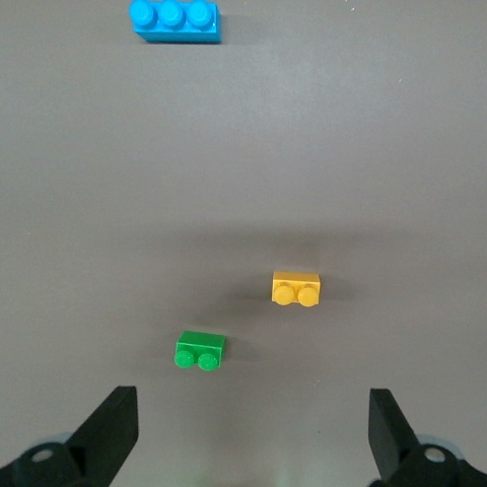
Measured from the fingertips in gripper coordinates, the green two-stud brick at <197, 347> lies 10.4cm to the left, 10.6cm down and 36.5cm forward.
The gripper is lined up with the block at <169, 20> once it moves 11.2cm to the left and 28.9cm up.
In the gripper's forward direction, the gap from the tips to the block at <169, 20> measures 29.3cm.
